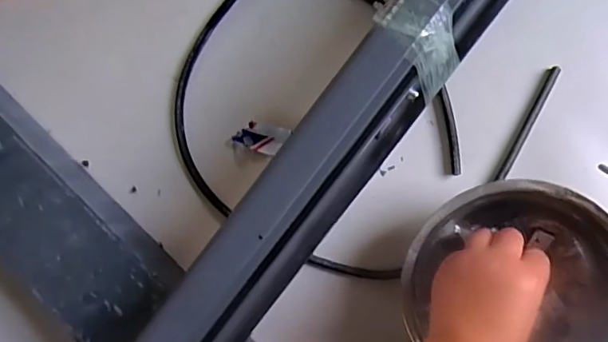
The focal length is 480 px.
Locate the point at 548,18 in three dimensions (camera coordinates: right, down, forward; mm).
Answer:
(227, -141, 443)

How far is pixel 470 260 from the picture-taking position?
374mm

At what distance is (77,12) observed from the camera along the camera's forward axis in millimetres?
547

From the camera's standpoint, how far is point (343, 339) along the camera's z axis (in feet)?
1.521

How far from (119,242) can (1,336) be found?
0.742 ft

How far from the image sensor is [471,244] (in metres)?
0.388

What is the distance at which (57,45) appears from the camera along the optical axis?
54.0 cm

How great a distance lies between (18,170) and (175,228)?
0.513 ft

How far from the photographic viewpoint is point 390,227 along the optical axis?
0.458 m

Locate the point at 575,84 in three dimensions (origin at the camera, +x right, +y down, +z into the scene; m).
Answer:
(0.248, -0.079, 0.435)

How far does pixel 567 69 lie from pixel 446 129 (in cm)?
12.1

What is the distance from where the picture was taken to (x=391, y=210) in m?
0.457

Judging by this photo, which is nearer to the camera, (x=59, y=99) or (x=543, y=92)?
(x=543, y=92)

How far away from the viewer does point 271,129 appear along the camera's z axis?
0.469 meters

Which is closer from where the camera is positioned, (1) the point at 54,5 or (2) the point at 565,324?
(2) the point at 565,324

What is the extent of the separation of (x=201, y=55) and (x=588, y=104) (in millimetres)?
374

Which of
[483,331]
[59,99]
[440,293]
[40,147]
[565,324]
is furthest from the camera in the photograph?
[59,99]

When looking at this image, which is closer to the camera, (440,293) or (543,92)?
(440,293)

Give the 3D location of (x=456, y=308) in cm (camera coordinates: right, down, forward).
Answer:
(11.3, 10.1, 35.2)

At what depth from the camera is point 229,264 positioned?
346 millimetres

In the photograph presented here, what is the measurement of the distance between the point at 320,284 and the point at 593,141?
0.284m

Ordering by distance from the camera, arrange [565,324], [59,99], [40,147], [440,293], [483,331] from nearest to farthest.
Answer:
[483,331], [440,293], [565,324], [40,147], [59,99]

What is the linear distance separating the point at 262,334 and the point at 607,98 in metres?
0.388
